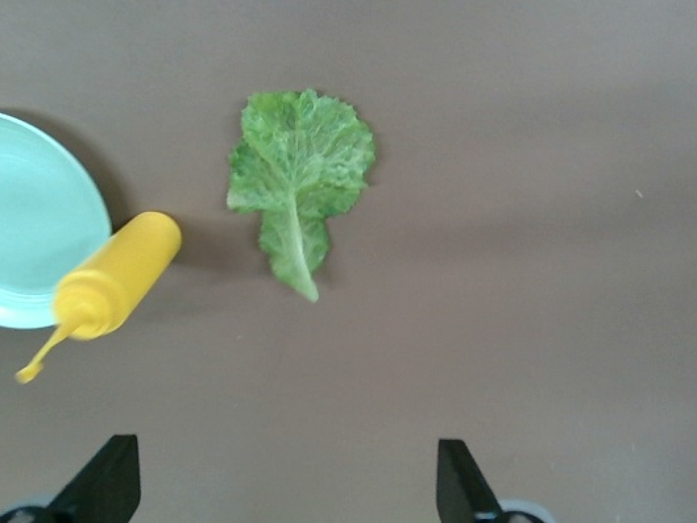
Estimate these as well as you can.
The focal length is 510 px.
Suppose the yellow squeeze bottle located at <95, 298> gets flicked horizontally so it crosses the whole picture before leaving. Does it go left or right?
right

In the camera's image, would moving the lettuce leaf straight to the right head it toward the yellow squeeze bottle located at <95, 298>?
no

